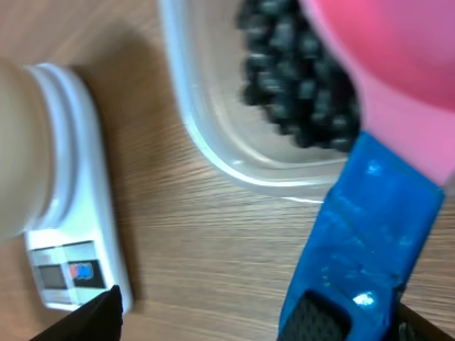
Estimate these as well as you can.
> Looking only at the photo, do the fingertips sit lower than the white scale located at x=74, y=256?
yes
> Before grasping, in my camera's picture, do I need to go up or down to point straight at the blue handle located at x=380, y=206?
up
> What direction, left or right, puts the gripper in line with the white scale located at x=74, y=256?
left
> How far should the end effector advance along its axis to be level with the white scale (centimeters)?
approx. 16.8 centimeters
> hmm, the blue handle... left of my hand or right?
right
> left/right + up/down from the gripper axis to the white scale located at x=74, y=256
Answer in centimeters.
left by 14.5 centimeters, down by 10.8 centimeters
